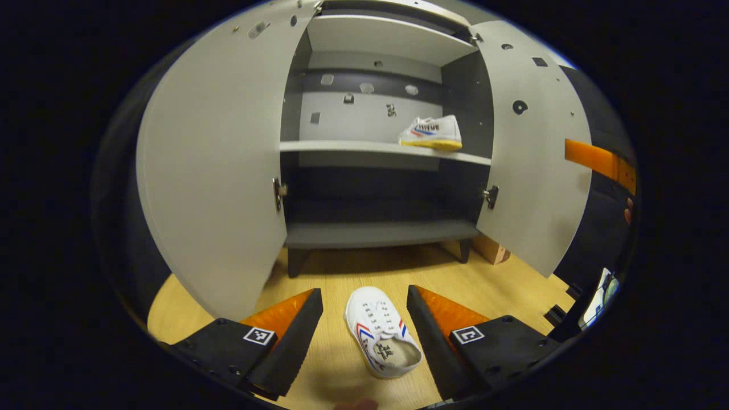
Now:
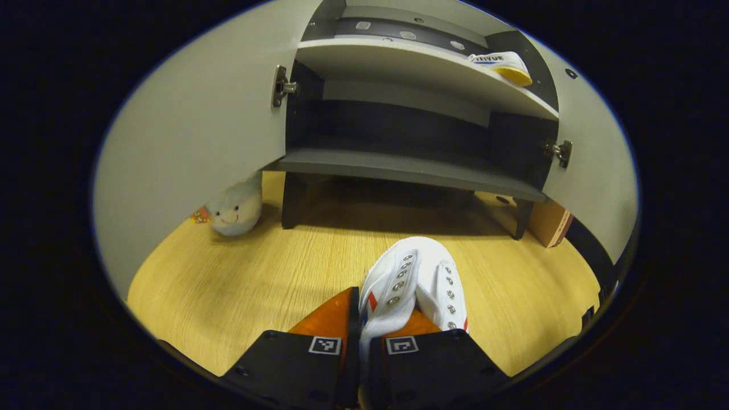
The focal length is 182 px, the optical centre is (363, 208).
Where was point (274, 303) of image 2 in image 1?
hidden
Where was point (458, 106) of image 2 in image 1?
[411, 159]
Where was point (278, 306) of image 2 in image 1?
hidden
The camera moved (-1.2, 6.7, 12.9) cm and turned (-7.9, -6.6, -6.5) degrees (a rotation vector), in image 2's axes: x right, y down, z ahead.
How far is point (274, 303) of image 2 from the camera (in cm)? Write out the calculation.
Match in image 1: hidden, so can't triangulate
Estimated depth: about 12.9 cm
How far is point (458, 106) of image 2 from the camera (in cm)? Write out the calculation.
Match in image 1: (411, 159)
Lens distortion: too large to triangulate
Estimated depth: about 32.9 cm
